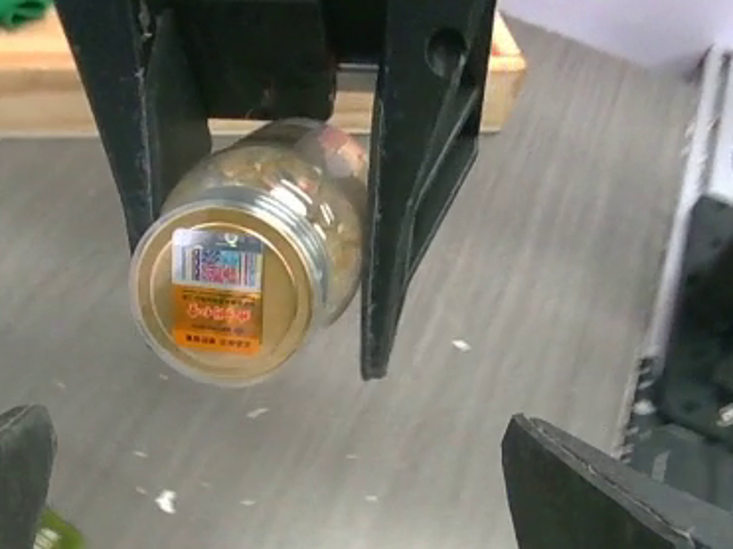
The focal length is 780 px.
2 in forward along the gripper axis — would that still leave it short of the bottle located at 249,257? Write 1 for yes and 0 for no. 0
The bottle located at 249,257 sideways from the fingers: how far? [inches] left 0.2 in
